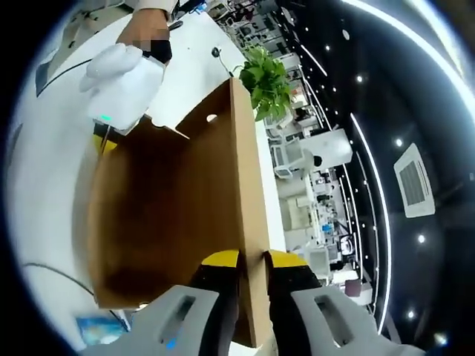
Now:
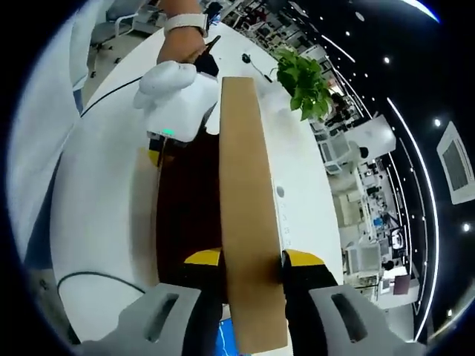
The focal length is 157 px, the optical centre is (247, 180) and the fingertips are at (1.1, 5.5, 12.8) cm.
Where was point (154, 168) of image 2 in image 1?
[96, 155]
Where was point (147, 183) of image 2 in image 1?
[90, 170]
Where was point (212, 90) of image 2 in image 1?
[156, 76]
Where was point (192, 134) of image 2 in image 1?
[128, 122]
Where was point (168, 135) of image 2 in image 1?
[105, 121]
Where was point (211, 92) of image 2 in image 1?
[154, 79]
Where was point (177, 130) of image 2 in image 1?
[114, 117]
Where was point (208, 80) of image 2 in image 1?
[154, 66]
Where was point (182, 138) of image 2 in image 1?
[118, 125]
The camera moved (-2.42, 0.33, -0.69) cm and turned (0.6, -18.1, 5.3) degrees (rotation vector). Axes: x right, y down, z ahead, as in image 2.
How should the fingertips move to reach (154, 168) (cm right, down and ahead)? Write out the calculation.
In image 1: (96, 155)
Lens distortion: too large to triangulate
Depth by eye ≈ 26.1 cm
Right of the camera ≈ -18.0 cm
Down from the camera ≈ -2.3 cm
From the fingertips = (right, down, depth) - fingertips = (-18.0, -2.3, 26.1) - (1.1, 5.5, 12.8) = (-19.1, -7.8, 13.3) cm
Would the fingertips close on that exact spot? no
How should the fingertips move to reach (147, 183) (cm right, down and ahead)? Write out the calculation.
In image 1: (90, 170)
Lens distortion: too large to triangulate
Depth by eye ≈ 24.3 cm
Right of the camera ≈ -18.3 cm
Down from the camera ≈ 0.5 cm
From the fingertips = (right, down, depth) - fingertips = (-18.3, 0.5, 24.3) - (1.1, 5.5, 12.8) = (-19.4, -5.0, 11.5) cm
Would the fingertips close on that exact spot? no
